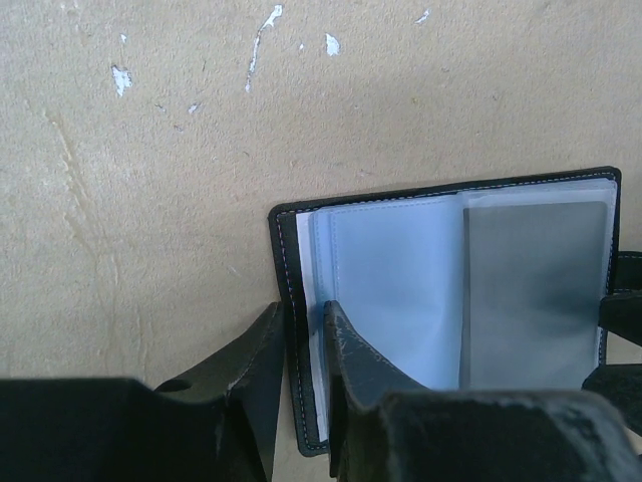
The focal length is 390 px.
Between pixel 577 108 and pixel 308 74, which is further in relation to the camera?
pixel 577 108

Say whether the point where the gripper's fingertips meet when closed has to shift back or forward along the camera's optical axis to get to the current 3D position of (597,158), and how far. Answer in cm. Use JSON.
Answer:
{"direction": "forward", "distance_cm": 2.7}

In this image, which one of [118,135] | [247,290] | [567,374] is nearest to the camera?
[118,135]

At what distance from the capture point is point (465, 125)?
0.16m

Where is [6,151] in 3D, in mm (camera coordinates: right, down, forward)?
(-99, -29, 119)

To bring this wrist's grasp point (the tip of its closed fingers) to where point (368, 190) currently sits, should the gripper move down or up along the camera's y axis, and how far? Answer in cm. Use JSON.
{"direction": "up", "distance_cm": 4.6}

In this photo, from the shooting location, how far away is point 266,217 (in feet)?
0.47

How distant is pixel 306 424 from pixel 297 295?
0.06 m

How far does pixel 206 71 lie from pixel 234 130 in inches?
0.80

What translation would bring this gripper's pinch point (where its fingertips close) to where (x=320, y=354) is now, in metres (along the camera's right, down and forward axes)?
(0.006, 0.018, 0.005)

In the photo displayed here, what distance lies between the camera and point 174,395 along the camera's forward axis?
0.221 feet

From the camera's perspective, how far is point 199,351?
14.8 cm

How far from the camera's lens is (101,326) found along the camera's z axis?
13.7cm

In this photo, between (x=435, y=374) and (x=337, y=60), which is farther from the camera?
(x=435, y=374)

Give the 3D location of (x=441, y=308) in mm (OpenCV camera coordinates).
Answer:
(48, 26, 160)

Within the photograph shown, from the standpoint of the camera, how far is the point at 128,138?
12.7cm

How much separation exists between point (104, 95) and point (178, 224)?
46 mm

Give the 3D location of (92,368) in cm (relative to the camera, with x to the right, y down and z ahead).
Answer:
(-8.4, 4.5, 13.9)

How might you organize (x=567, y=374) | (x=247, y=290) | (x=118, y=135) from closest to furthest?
(x=118, y=135), (x=247, y=290), (x=567, y=374)

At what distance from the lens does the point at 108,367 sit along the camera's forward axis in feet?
0.46

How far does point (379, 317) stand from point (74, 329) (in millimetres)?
111

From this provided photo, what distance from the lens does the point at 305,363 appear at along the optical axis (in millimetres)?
153

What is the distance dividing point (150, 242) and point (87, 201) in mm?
24

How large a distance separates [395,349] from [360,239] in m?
0.05

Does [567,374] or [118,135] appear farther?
[567,374]

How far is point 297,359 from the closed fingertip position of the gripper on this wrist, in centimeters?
2.1

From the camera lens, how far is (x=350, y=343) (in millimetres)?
99
